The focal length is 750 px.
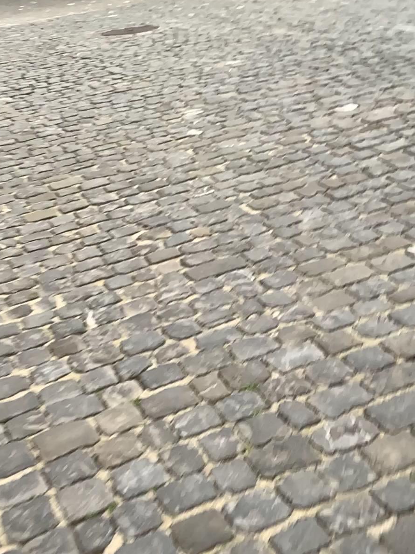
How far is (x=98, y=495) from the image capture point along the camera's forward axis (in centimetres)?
192

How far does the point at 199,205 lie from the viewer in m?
3.72

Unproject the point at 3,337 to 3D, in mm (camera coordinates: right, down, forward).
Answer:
(-750, 223, 2704)

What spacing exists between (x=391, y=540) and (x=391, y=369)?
2.31 feet

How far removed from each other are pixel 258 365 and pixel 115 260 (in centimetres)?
105

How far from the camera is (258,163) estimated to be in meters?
4.23

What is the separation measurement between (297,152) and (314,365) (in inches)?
86.4

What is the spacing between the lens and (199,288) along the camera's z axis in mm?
2890

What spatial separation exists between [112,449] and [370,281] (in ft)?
4.07

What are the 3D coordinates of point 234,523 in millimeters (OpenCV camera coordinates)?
(66, 600, 1795)

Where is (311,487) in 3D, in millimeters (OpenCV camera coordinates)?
(263, 536, 1884)

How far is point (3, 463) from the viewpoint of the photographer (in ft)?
6.80

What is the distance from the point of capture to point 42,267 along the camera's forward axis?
3.22 metres

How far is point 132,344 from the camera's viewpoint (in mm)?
2566

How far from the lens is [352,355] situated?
240 cm

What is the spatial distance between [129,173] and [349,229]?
5.08 ft

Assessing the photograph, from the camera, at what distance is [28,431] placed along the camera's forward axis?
2.19m
